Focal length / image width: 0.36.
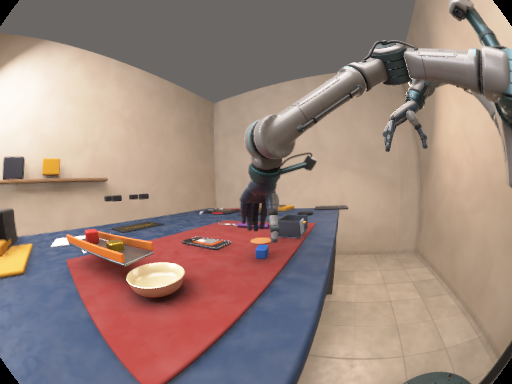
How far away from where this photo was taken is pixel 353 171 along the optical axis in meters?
2.094

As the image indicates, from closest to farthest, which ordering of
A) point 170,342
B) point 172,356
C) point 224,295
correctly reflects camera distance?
1. point 172,356
2. point 170,342
3. point 224,295

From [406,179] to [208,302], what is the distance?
2.512 meters

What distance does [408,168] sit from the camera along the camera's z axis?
5.732ft

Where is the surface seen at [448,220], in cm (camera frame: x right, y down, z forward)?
(176.5, 26.1, 100.1)

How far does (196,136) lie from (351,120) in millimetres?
2258

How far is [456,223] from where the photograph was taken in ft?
2.832

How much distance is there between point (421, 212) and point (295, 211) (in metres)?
1.827

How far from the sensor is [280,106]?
8.160 feet

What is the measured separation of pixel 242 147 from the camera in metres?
2.797

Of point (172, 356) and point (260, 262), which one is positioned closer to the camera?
point (172, 356)

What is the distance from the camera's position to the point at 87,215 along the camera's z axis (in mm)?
1215

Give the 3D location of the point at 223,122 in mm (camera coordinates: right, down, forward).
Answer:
(-554, -1185, 2947)

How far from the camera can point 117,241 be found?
302 millimetres

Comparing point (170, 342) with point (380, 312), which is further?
point (380, 312)

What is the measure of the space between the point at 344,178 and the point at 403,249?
4.222 feet

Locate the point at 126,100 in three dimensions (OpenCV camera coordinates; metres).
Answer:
(-1.487, -1.051, 1.557)

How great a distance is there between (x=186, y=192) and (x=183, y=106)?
50.68 inches

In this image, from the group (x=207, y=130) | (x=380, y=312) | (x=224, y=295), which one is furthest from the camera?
(x=207, y=130)

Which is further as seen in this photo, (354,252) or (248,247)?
(354,252)

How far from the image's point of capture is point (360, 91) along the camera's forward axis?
27.4 cm

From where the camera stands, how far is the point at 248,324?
203mm

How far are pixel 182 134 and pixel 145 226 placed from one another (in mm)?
1880
